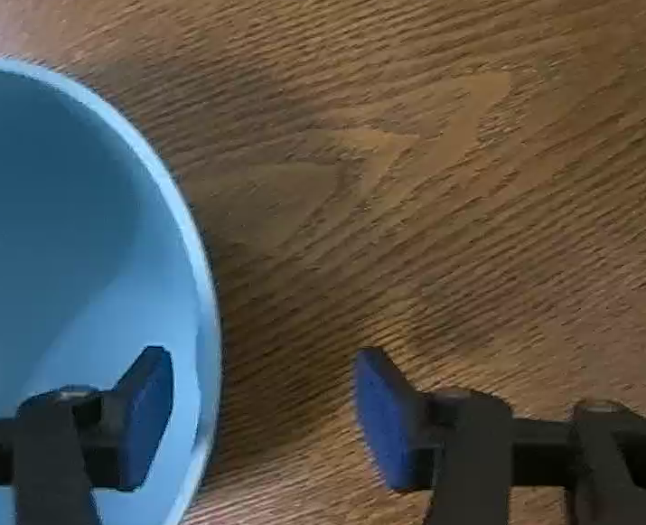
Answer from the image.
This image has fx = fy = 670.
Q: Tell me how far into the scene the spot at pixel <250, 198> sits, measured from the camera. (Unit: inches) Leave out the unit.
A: 8.5
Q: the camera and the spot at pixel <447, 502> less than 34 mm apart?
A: No
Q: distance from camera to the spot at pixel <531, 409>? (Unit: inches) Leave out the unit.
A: 7.9
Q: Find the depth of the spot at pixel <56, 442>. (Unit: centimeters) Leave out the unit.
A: 7.9
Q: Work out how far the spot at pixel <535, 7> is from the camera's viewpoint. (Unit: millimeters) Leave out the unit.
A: 219
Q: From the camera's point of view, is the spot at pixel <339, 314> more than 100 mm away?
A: Yes
